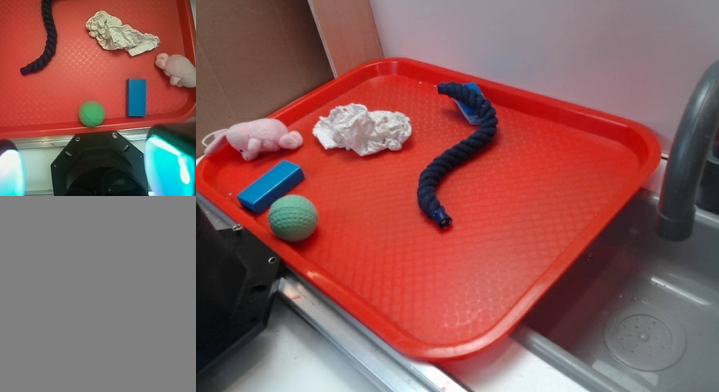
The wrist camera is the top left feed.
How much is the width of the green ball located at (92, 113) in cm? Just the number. 3.9
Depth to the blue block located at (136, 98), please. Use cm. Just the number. 26.9
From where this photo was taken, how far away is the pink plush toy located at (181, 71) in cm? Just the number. 25.2
